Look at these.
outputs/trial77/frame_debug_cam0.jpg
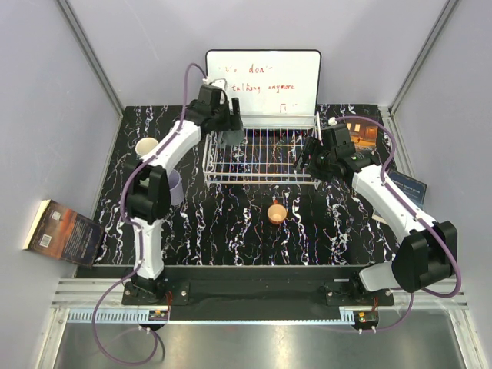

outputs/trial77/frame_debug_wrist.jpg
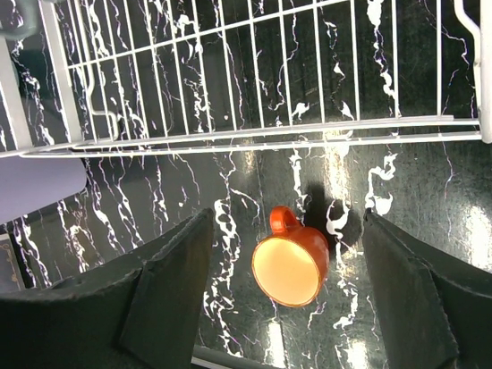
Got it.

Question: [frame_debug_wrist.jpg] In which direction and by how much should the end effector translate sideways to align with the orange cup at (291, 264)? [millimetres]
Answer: right by 3 millimetres

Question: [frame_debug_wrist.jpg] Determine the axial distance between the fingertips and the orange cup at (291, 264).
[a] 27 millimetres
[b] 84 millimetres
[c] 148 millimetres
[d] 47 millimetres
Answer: d

